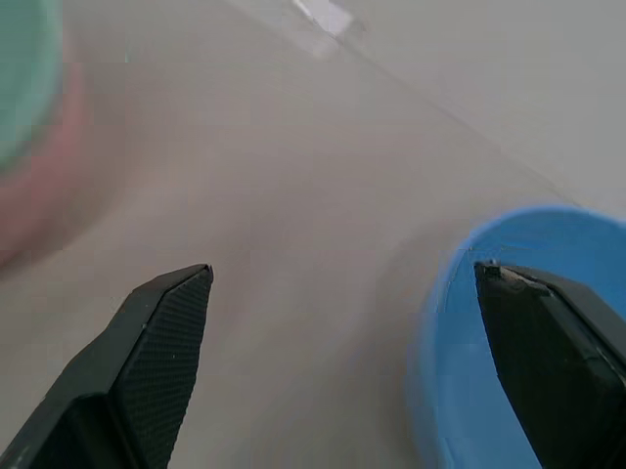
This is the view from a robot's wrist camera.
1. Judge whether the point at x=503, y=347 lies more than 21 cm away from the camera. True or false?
false
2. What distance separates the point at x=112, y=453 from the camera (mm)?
~60 mm
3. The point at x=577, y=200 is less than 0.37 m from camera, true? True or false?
true
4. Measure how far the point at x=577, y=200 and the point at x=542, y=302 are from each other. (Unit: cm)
~23.8 cm
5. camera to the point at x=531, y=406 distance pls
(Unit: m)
~0.074 m
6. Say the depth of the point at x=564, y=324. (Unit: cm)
~6.6 cm
